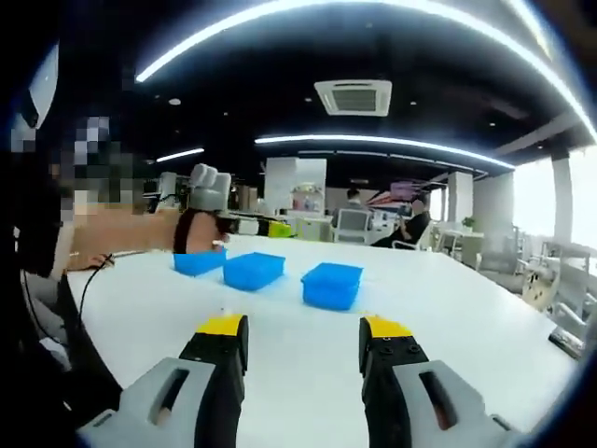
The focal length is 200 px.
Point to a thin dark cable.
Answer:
(87, 284)

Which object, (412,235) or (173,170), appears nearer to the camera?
(412,235)

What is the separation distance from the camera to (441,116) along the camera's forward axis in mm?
2153

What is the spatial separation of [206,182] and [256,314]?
257 mm

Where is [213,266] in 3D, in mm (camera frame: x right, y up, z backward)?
(-283, -129, -563)

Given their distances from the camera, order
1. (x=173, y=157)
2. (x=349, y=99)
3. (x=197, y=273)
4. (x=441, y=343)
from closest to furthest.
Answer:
1. (x=441, y=343)
2. (x=197, y=273)
3. (x=349, y=99)
4. (x=173, y=157)

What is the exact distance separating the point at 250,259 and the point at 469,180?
20.997ft

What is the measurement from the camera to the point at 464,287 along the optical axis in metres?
0.456

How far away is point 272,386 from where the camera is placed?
17.3cm

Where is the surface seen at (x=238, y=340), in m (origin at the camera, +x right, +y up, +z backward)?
(-0.030, -0.052, -0.075)

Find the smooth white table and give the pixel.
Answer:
[484,328]

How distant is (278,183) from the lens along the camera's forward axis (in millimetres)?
4507

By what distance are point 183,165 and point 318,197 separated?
358.8cm

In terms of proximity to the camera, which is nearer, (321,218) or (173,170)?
(321,218)

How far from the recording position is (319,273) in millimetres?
512

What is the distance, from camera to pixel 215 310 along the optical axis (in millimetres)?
336

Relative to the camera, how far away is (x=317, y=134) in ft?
11.983

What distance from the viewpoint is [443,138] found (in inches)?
111.68

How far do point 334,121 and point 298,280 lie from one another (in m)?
3.275
